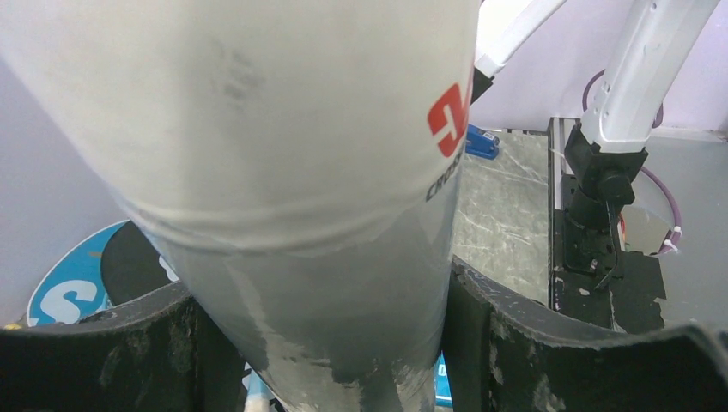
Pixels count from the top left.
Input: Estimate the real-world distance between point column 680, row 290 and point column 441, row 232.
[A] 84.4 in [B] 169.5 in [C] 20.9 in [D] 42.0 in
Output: [C] 20.9 in
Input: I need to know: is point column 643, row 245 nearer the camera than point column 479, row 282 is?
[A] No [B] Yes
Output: [A] No
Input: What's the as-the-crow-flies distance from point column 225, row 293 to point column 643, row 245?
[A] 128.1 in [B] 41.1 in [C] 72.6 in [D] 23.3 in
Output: [D] 23.3 in
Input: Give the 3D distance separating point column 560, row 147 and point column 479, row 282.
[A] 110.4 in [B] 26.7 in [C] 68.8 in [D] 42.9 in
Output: [B] 26.7 in
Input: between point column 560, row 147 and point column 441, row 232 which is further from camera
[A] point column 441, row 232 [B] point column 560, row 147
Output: [B] point column 560, row 147
